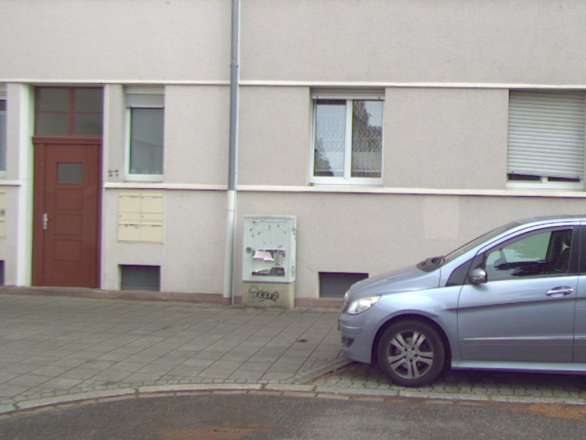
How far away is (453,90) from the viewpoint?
30.8 feet

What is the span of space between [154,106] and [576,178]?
690 cm

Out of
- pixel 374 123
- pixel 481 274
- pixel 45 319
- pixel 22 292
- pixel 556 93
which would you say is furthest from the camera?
pixel 22 292

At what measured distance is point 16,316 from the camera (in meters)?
8.92

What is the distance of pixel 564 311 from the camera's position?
5309mm

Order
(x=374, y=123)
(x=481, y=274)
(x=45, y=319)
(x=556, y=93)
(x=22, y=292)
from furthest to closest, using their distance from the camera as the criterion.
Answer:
1. (x=22, y=292)
2. (x=374, y=123)
3. (x=556, y=93)
4. (x=45, y=319)
5. (x=481, y=274)

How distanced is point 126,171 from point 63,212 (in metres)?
1.24

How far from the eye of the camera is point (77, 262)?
11.0 m

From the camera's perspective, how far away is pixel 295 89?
993 centimetres

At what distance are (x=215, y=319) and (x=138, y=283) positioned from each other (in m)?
2.44

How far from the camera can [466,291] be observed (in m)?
5.56

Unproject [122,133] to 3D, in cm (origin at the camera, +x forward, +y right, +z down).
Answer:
(1067, -271, -135)

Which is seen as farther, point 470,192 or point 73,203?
point 73,203

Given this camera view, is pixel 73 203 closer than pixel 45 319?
No

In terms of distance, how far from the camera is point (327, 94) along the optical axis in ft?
32.8

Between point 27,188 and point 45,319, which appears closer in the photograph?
point 45,319

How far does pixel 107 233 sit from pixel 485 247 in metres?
6.86

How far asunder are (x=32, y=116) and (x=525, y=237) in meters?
8.70

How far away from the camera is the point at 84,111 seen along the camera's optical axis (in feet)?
41.9

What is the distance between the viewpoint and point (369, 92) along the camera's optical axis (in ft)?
32.2

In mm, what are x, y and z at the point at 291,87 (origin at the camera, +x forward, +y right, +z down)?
(9964, -4, -2010)

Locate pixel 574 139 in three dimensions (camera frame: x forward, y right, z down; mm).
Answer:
(9130, 4330, -1197)

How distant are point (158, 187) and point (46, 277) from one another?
249cm
